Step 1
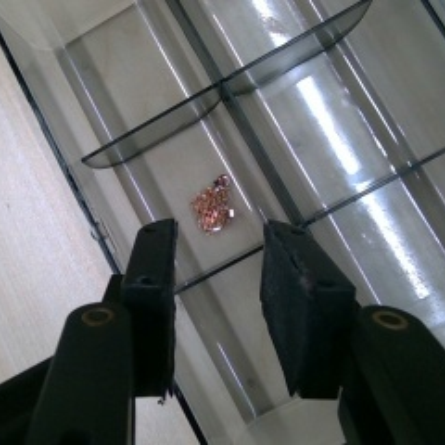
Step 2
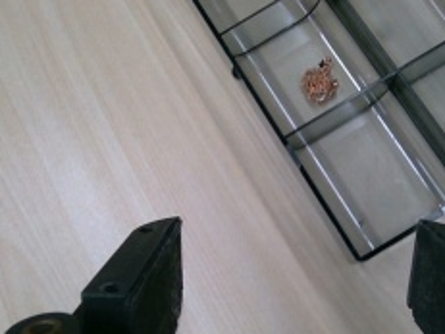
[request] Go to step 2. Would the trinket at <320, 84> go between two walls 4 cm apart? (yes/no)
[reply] yes
